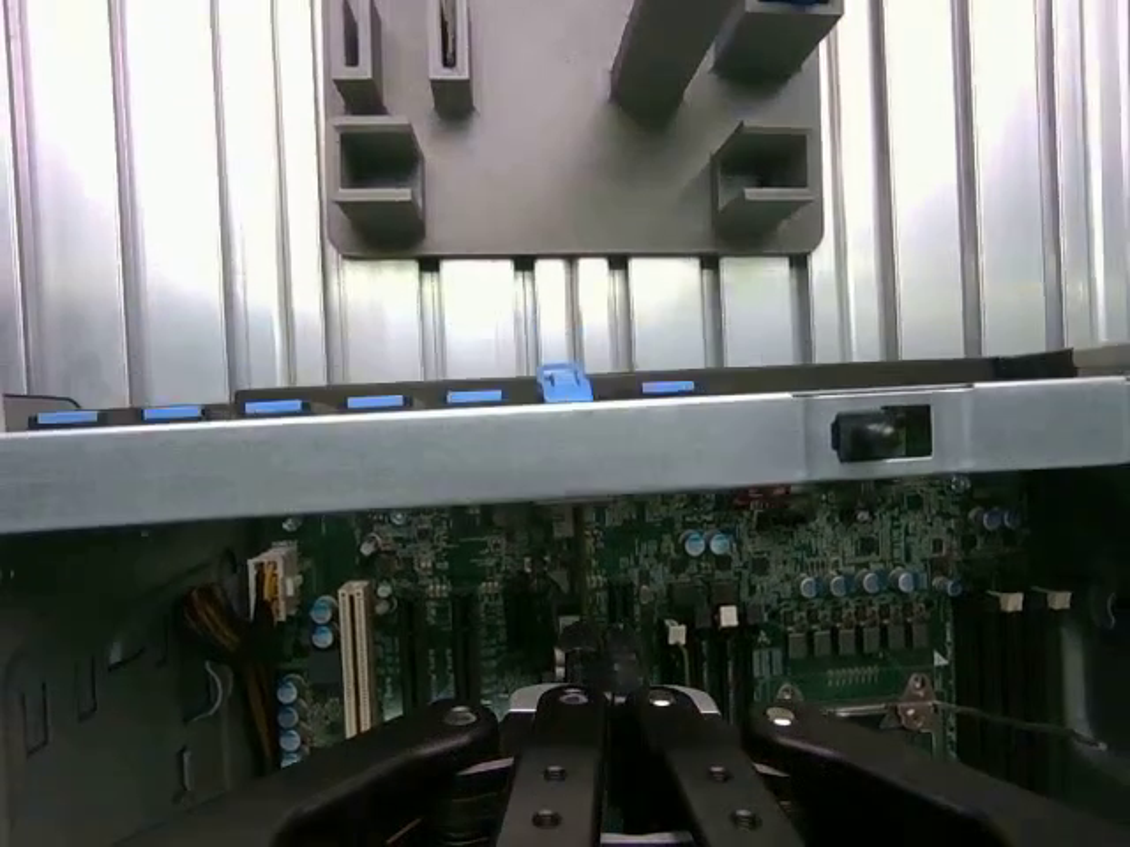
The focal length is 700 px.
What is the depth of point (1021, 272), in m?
0.312
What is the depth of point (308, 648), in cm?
26.7
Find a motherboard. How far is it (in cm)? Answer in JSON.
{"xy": [814, 592], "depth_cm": 27.6}
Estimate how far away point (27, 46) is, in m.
0.277
